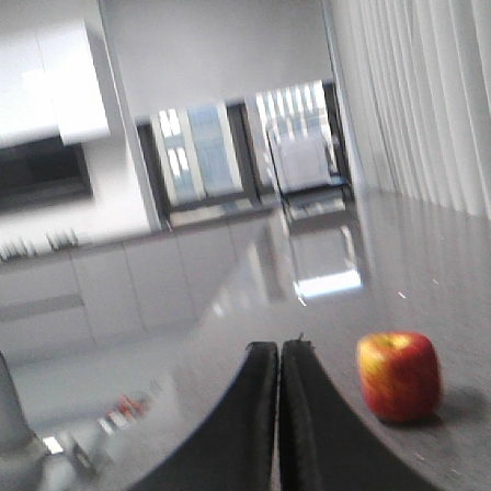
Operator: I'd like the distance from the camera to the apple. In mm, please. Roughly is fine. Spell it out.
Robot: Four hundred thirty-seven millimetres
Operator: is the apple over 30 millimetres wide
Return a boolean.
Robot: True
